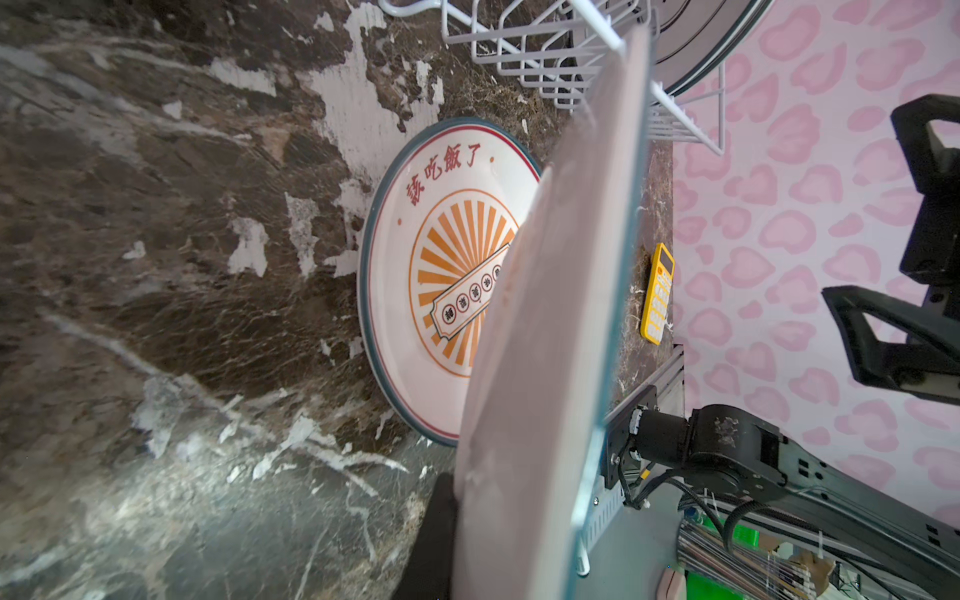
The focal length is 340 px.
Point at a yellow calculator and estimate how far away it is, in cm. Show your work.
Pixel: (656, 293)
Opposite edges: (649, 342), (666, 247)
Size in the image = sqrt((666 - 649)^2 + (342 - 247)^2) = 97 px
Real size: about 14.5 cm
Distance from the camera = focal length * real size / size in the image = 340 * 14.5 / 97 = 50.8 cm
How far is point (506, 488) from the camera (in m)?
0.063
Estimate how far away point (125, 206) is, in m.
0.119
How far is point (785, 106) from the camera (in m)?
0.567
